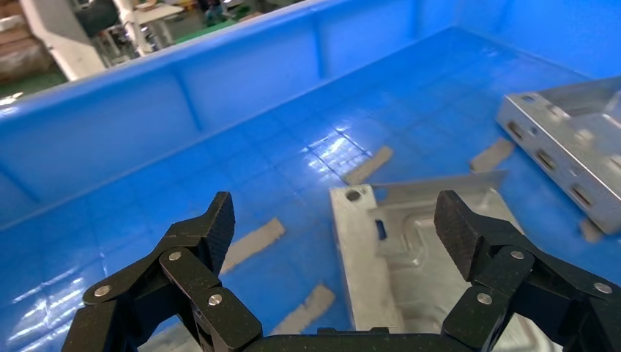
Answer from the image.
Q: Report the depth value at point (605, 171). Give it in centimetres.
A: 19.3
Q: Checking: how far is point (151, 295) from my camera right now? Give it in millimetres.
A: 99
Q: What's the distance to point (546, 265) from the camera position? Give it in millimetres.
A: 102
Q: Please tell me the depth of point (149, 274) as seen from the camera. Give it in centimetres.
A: 10.4
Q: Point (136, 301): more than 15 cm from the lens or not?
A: No
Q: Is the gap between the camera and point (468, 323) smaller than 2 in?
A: No
